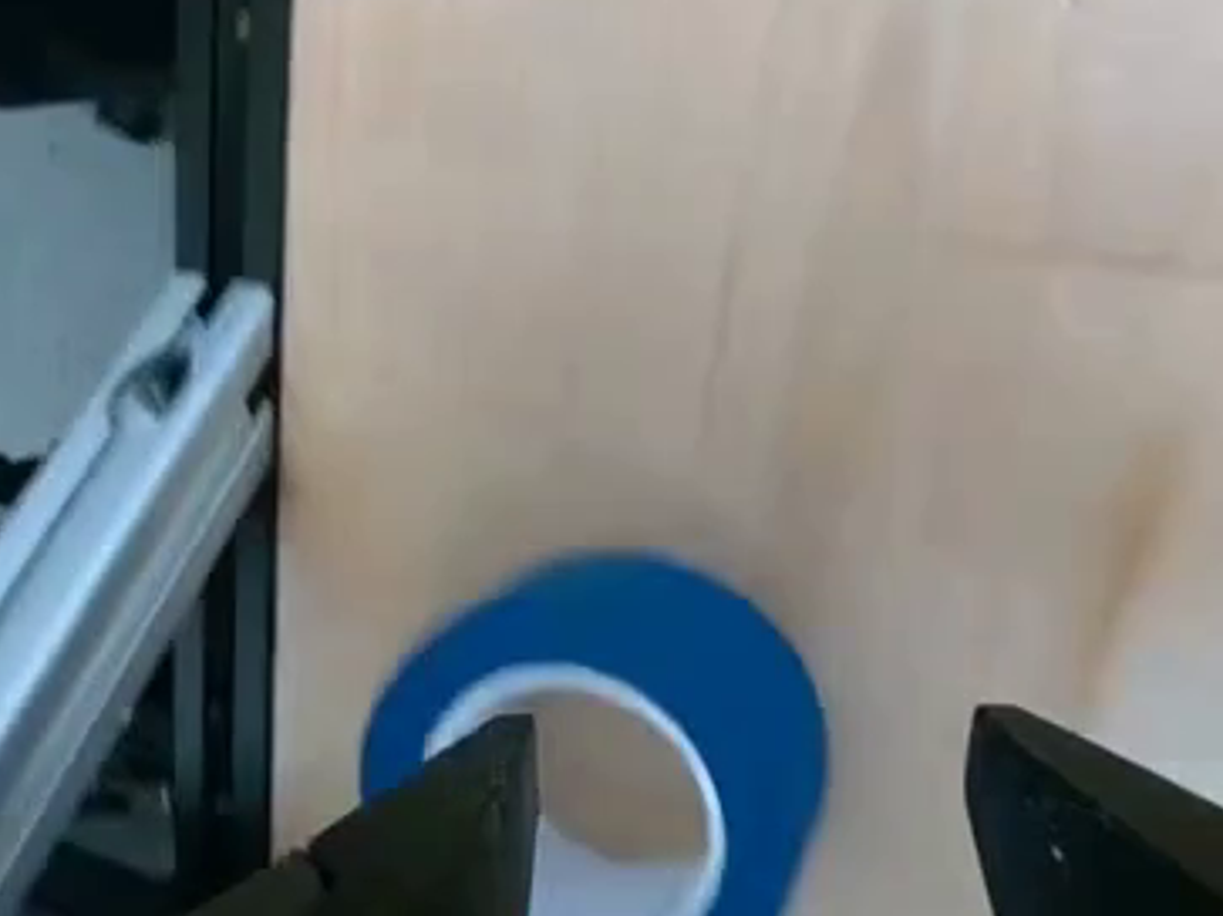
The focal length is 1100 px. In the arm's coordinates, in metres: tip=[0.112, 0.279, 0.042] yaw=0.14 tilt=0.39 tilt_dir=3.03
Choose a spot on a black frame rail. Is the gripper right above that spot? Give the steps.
Black frame rail: pixel (247, 156)
Where the gripper would land: (850, 618)
Gap right in the image ≈ -0.093 m
Gap up in the image ≈ 0.064 m
Image right, in the arm's axes = (cos(yaw), sin(yaw)) = (cos(0.14), sin(0.14)) = (0.990, 0.140)
Image up, in the arm's axes = (-sin(yaw), cos(yaw)) = (-0.140, 0.990)
Move = gap right × image right + gap up × image up = -0.093 × (0.990, 0.140) + 0.064 × (-0.140, 0.990) = (-0.101, 0.050) m
New position = tip + move = (0.112, 0.279) + (-0.101, 0.050) = (0.011, 0.329) m
Distance to move = √((-0.101)² + 0.050²) = 0.113 m
Lined up (within 0.02 m)? 0.113 ≥ 0.02, so no
